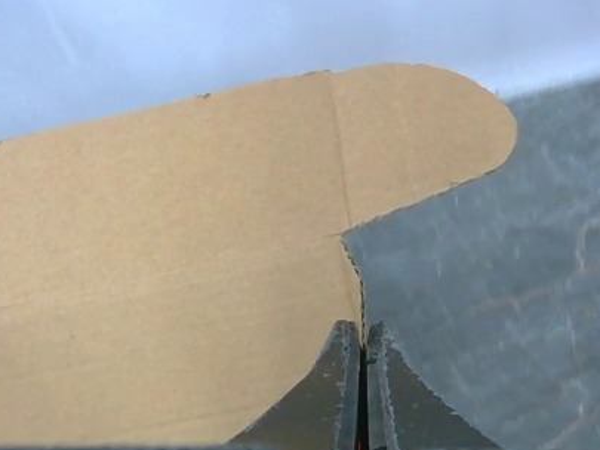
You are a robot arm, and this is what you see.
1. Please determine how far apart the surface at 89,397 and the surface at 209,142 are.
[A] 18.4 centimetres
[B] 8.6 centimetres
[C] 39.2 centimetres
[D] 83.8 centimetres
B
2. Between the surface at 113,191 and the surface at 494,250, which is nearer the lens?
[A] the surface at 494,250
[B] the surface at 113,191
B
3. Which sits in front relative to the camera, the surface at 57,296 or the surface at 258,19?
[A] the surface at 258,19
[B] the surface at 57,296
B
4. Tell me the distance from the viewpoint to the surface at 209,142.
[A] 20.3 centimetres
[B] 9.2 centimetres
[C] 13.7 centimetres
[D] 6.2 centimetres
A
